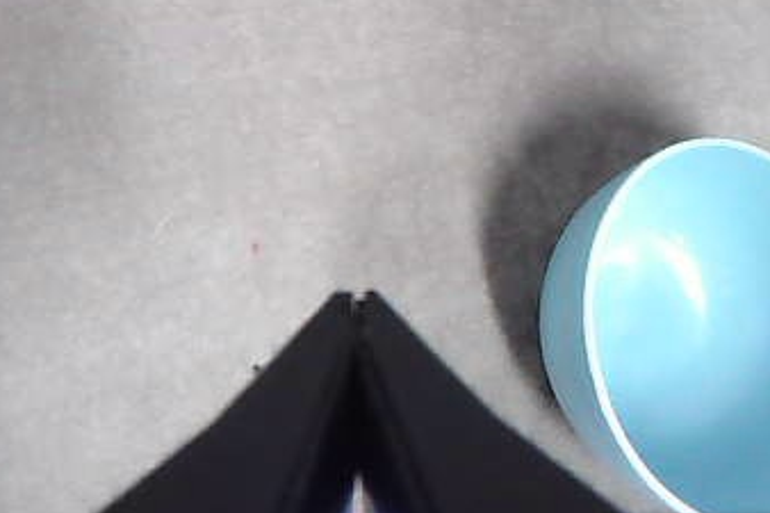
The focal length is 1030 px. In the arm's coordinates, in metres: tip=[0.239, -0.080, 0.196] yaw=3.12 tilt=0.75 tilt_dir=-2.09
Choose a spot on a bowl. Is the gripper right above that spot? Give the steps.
Bowl: pixel (714, 334)
Going straight down, the gripper lands at: (86, 399)
Gap right in the image ≈ 0.221 m
Gap up in the image ≈ 0.023 m
Image right, in the arm's axes = (cos(yaw), sin(yaw)) = (cos(3.12), sin(3.12)) = (-1.000, 0.022)
Image up, in the arm's axes = (-sin(yaw), cos(yaw)) = (-0.022, -1.000)
Move = gap right · image right + gap up · image up = 0.221 · (-1.000, 0.022) + 0.023 · (-0.022, -1.000) = (-0.222, -0.018) m
Goal = tip + move = (0.239, -0.080) + (-0.222, -0.018) = (0.017, -0.098) m
Distance to move = √((-0.222)² + (-0.018)²) = 0.223 m
Lined up (within 0.02 m)? 0.223 ≥ 0.02, so no
